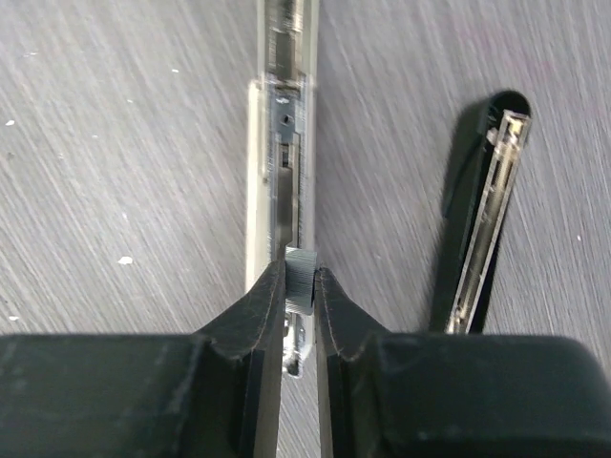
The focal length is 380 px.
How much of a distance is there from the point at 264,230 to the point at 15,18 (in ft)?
0.470

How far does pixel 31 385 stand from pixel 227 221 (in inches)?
6.45

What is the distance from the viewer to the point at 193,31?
0.175m

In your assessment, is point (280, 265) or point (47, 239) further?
point (47, 239)

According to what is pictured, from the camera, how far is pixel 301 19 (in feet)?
0.540

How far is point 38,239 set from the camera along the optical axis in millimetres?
180

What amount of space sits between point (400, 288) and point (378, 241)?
0.031 meters

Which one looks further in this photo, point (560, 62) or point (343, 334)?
point (560, 62)

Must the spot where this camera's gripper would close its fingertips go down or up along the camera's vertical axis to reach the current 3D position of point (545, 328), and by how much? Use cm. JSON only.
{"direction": "down", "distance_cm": 4.6}

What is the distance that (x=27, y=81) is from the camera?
0.551 ft

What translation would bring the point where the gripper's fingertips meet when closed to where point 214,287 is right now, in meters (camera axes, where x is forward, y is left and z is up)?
(0.049, 0.046, -0.013)

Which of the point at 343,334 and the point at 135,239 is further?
the point at 135,239

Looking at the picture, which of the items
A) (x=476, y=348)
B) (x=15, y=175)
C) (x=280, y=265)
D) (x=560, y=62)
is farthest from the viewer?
(x=560, y=62)

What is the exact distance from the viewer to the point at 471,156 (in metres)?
0.188

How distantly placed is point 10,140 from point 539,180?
27.7cm

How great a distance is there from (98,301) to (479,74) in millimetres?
233

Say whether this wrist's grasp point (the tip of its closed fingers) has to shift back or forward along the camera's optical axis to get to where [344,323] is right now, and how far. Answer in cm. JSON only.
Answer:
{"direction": "back", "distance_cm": 6.3}

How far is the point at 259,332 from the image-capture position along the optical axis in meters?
0.081

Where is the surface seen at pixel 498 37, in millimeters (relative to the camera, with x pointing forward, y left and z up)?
(197, -102, 102)

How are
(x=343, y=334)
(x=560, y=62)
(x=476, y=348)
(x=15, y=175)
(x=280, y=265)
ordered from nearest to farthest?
(x=476, y=348)
(x=343, y=334)
(x=280, y=265)
(x=15, y=175)
(x=560, y=62)

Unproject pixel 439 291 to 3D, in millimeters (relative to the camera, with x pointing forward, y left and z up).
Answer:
(202, -72, -34)

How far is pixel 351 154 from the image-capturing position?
0.644ft

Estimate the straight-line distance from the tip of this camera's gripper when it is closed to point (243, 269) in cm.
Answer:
5.8

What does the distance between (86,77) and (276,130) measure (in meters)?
0.093

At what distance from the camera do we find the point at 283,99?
0.161 m

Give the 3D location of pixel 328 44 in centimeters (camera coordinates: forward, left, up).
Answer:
(18.5, -1.1, 9.1)

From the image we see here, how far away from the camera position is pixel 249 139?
18.6cm
